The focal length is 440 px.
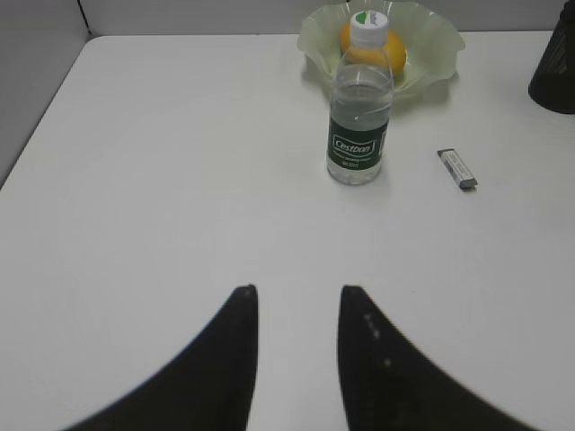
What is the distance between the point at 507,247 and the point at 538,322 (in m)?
0.077

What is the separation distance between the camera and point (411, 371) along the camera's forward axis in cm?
7.8

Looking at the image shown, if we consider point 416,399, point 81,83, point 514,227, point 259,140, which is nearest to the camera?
point 416,399

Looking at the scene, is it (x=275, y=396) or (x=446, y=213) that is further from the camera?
(x=446, y=213)

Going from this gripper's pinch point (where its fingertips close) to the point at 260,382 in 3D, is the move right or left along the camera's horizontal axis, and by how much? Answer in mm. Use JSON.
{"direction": "left", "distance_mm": 23}

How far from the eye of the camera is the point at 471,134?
529 millimetres

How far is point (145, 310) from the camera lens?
1.246 ft

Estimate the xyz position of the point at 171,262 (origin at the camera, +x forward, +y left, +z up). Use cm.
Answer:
(41.1, 10.8, -5.8)

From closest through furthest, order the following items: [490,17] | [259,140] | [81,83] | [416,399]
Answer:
[416,399] → [259,140] → [81,83] → [490,17]

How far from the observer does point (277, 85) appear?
0.599 m

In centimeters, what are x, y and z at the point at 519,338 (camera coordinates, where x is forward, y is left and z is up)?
(36.1, -18.8, -11.1)

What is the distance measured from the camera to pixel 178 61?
63.9 cm

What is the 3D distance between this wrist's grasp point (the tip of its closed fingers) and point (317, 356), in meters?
0.250

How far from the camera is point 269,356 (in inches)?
13.86

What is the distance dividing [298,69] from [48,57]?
1.066 ft

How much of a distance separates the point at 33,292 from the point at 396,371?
0.400 metres

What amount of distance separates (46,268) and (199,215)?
145mm

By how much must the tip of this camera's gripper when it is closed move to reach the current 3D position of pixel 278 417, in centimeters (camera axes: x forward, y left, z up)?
(20.3, 0.9, -12.2)

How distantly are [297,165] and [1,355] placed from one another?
0.322 metres

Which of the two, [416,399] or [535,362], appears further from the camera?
[535,362]

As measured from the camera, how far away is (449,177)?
48.2 cm

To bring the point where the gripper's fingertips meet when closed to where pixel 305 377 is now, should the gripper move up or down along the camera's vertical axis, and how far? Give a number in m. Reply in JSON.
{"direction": "down", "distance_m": 0.101}

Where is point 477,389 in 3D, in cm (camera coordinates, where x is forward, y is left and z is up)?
(33.5, -14.3, -14.2)

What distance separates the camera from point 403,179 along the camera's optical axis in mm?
482

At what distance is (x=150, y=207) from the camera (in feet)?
1.495

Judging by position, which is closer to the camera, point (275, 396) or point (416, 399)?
point (416, 399)

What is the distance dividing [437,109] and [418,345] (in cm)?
31.9
